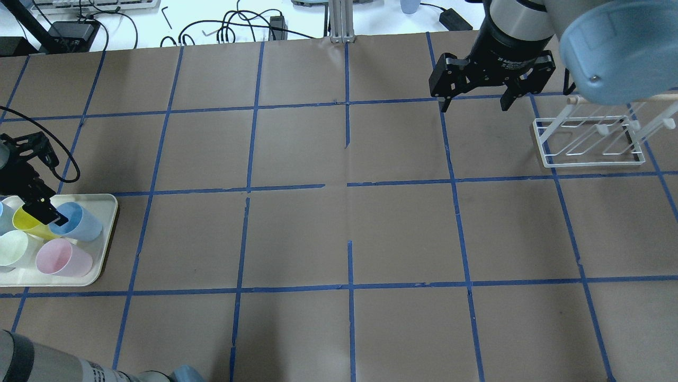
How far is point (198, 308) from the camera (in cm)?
78.3
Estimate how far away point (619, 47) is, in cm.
24.0
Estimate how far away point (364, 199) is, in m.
0.87
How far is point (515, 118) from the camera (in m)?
0.94
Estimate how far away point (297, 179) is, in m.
0.90
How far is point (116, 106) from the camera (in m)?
1.03
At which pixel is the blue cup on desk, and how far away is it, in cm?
(407, 6), 119.5 cm
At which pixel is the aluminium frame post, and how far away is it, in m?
(341, 26), 1.010 m
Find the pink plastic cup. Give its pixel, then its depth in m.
(59, 257), 0.805 m
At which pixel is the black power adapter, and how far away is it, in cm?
(449, 18), 117.0 cm
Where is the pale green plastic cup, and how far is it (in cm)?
(13, 243), 80.5 cm
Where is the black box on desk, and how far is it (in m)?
(65, 36), 1.221 m
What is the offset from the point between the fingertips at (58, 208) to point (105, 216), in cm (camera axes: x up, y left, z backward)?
-2.2, -5.7, -7.0
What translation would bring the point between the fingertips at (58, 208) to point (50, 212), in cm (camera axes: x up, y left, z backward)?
-0.3, -4.9, 8.4
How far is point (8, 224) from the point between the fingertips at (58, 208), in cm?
11.8
